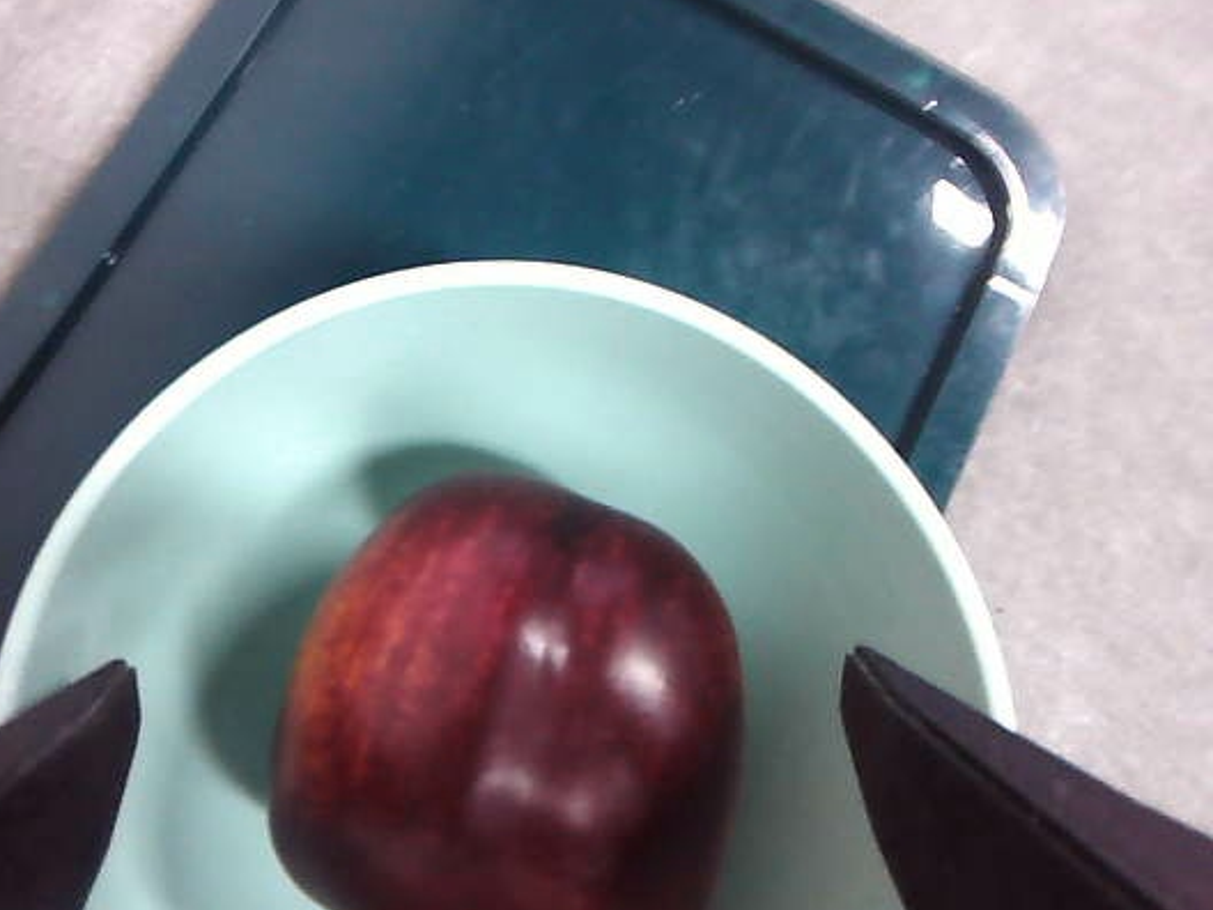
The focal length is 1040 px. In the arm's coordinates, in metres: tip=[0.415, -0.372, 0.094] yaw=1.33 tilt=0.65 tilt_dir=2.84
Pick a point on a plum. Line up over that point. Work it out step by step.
Plum: pixel (513, 731)
Where the gripper would land: (499, 688)
Offset right in the image ≈ 0.001 m
Offset up in the image ≈ -0.005 m
Image right, in the arm's axes = (cos(yaw), sin(yaw)) = (cos(1.33), sin(1.33)) = (0.238, 0.971)
Image up, in the arm's axes = (-sin(yaw), cos(yaw)) = (-0.971, 0.238)
Move = offset right × image right + offset up × image up = 0.001 × (0.238, 0.971) + (-0.005) × (-0.971, 0.238) = (0.005, 0.000) m
Goal = tip + move = (0.415, -0.372) + (0.005, 0.000) = (0.420, -0.372) m
Length of the move = √(0.005² + 0.000²) = 0.005 m
Lined up before the move (within 0.02 m)? 0.005 < 0.02, so yes
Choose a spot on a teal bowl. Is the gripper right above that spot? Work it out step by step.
Teal bowl: pixel (433, 375)
Where the gripper would land: (499, 688)
Offset right in the image ≈ -0.010 m
Offset up in the image ≈ 0.049 m
Image right, in the arm's axes = (cos(yaw), sin(yaw)) = (cos(1.33), sin(1.33)) = (0.238, 0.971)
Image up, in the arm's axes = (-sin(yaw), cos(yaw)) = (-0.971, 0.238)
Move = offset right × image right + offset up × image up = -0.010 × (0.238, 0.971) + 0.049 × (-0.971, 0.238) = (-0.050, 0.002) m
Goal = tip + move = (0.415, -0.372) + (-0.050, 0.002) = (0.365, -0.370) m
Length of the move = √((-0.050)² + 0.002²) = 0.050 m
Lined up (within 0.02 m)? 0.050 ≥ 0.02, so no
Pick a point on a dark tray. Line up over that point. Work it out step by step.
Dark tray: pixel (547, 90)
Where the gripper would land: (499, 688)
Offset right in the image ≈ 0.012 m
Offset up in the image ≈ 0.117 m
Image right, in the arm's axes = (cos(yaw), sin(yaw)) = (cos(1.33), sin(1.33)) = (0.238, 0.971)
Image up, in the arm's axes = (-sin(yaw), cos(yaw)) = (-0.971, 0.238)
Move = offset right × image right + offset up × image up = 0.012 × (0.238, 0.971) + 0.117 × (-0.971, 0.238) = (-0.111, 0.039) m
Goal = tip + move = (0.415, -0.372) + (-0.111, 0.039) = (0.304, -0.333) m
Length of the move = √((-0.111)² + 0.039²) = 0.118 m
Lined up before the move (within 0.02 m)? 0.118 ≥ 0.02, so no
